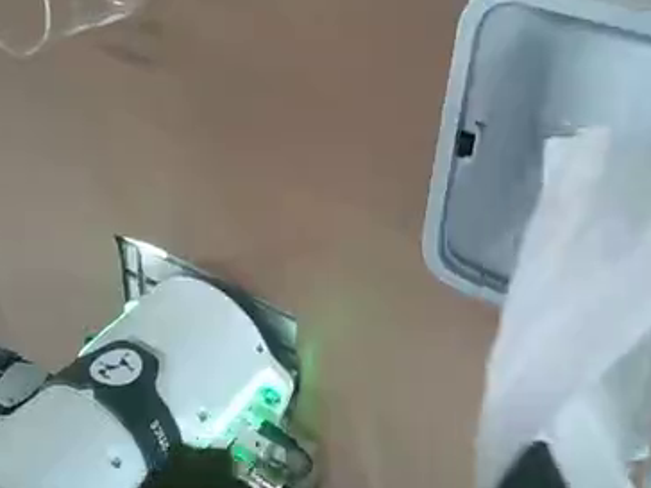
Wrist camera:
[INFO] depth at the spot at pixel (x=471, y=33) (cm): 27.8
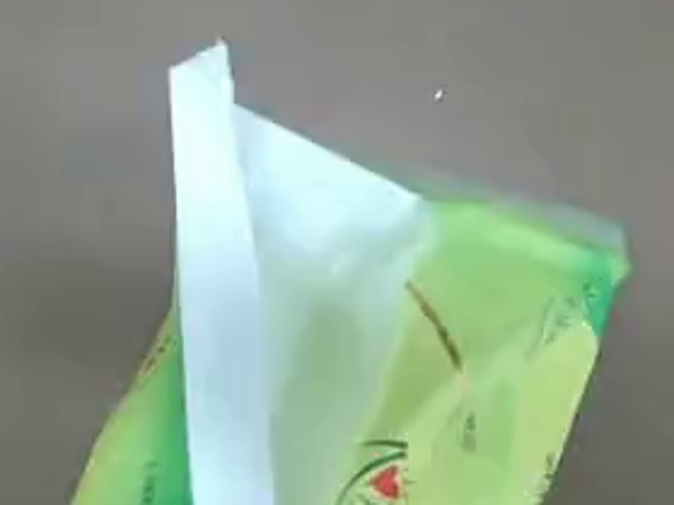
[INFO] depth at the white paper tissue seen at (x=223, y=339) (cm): 15.8
